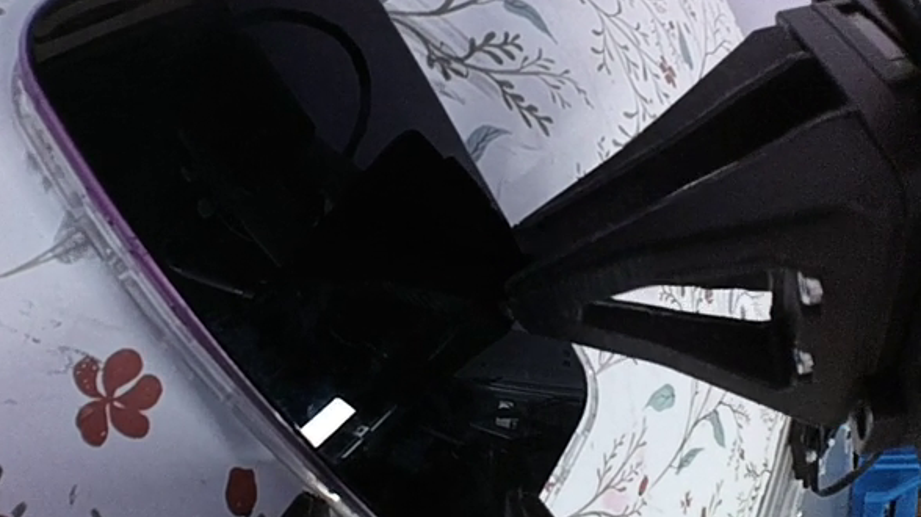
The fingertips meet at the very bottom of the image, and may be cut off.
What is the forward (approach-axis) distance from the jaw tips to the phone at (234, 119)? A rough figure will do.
3 centimetres

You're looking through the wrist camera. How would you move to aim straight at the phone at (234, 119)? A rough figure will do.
3 centimetres left, then 7 centimetres up

